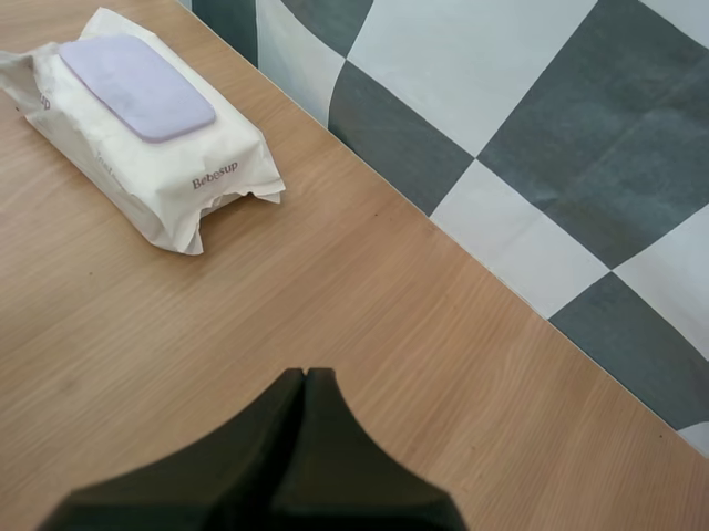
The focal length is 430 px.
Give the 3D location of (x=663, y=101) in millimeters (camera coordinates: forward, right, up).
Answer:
(291, 210, 116)

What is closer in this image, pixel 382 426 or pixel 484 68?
pixel 382 426

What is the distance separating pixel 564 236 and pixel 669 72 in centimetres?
14.0

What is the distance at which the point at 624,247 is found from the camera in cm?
34.8

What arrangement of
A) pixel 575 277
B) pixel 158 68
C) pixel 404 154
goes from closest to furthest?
pixel 158 68, pixel 575 277, pixel 404 154

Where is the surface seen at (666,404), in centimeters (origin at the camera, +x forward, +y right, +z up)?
(38.7, 28.1, -12.3)

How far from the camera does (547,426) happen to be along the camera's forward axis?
0.362 metres

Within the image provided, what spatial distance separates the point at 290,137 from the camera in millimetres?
439

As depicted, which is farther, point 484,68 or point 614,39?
point 484,68

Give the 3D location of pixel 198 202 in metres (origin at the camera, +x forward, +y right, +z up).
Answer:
(0.324, -0.120, 0.051)

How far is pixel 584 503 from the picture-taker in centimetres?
33.6

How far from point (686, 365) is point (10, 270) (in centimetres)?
53.2

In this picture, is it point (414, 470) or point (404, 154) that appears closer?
point (414, 470)

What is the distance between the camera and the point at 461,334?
38.3 centimetres

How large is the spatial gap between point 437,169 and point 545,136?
0.101 m

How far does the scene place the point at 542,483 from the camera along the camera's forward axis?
0.335 metres

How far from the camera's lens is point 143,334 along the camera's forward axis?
307 mm

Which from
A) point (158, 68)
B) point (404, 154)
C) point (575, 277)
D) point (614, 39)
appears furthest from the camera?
point (404, 154)

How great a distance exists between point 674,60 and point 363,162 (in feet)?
0.871

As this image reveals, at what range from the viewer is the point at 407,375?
13.75 inches

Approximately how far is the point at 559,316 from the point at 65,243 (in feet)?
1.413

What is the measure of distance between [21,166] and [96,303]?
5.50 inches

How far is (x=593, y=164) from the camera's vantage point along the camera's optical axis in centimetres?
33.7
